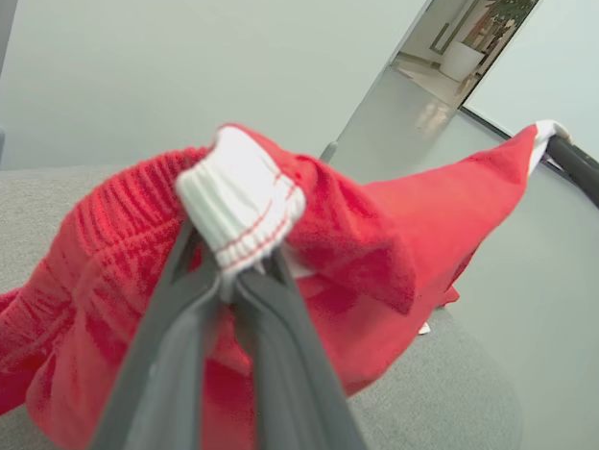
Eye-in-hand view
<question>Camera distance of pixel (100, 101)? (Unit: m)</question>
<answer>Pixel (100, 101) appears at a camera distance of 0.754 m.</answer>
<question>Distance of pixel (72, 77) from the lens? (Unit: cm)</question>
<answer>The distance from the camera to pixel (72, 77) is 68.4 cm.</answer>
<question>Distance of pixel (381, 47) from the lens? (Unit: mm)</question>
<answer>Pixel (381, 47) appears at a camera distance of 1228 mm.</answer>
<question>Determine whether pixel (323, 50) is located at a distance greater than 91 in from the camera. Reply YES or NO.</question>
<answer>NO</answer>
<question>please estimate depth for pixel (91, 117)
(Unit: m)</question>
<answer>The camera is separated from pixel (91, 117) by 0.763 m.</answer>
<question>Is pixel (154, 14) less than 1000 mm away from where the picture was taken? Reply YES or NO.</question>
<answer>YES</answer>
